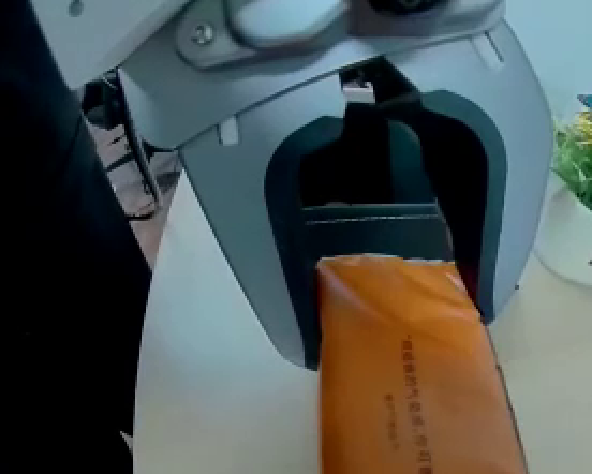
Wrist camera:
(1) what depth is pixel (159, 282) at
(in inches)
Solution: Approximately 11.6 inches.
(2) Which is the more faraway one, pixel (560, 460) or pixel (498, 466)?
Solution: Pixel (560, 460).
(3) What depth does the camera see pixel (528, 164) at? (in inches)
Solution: Approximately 3.8 inches.
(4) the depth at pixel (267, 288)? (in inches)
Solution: Approximately 4.8 inches.
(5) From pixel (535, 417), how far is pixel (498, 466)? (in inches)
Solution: Approximately 5.5 inches.
